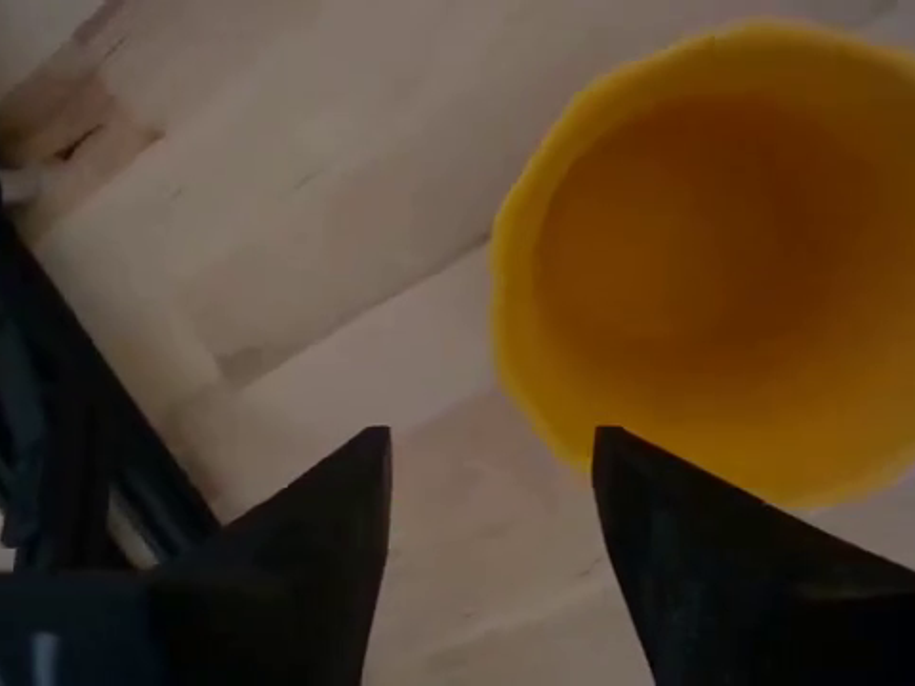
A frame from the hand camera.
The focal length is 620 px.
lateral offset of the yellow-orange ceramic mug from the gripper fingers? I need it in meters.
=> Probably 0.085 metres to the right.
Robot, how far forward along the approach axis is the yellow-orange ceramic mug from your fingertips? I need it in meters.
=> That'd be 0.088 metres.
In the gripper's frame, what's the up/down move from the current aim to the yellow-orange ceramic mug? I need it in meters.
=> It's 0.024 metres up.
